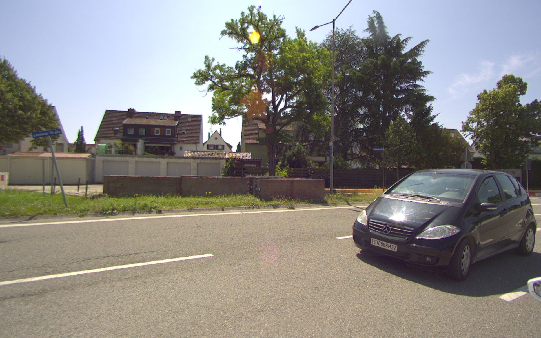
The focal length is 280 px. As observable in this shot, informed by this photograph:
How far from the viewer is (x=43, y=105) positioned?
1812cm

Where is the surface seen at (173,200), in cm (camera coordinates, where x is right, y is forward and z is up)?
(-329, 918, -92)

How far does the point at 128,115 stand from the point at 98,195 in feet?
145

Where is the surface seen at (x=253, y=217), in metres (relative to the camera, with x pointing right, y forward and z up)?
(-0.56, 8.04, -1.29)

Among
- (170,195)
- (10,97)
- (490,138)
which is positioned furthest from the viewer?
(490,138)

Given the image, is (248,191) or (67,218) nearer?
(67,218)

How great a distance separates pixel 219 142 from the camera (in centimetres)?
7534

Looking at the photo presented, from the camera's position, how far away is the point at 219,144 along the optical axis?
75375mm

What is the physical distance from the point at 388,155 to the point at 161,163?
22.2 metres

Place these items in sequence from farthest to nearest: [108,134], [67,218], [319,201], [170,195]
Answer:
[108,134] > [319,201] > [170,195] > [67,218]

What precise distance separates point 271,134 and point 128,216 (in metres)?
14.5

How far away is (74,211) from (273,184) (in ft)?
22.4

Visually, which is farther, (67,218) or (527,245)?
(67,218)

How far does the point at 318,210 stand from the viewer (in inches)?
382

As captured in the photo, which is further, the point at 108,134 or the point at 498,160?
the point at 108,134

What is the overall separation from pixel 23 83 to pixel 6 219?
52.5 feet

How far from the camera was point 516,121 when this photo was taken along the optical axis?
1041 inches

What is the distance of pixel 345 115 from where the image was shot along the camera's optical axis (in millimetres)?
32068

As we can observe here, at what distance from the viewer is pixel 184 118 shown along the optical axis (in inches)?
1984

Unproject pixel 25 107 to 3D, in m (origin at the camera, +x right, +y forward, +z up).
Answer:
(-15.36, 17.25, 3.78)

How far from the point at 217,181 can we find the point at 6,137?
14.4 metres

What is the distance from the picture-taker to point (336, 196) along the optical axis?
12.8m

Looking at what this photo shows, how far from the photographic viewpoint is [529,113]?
2687 cm
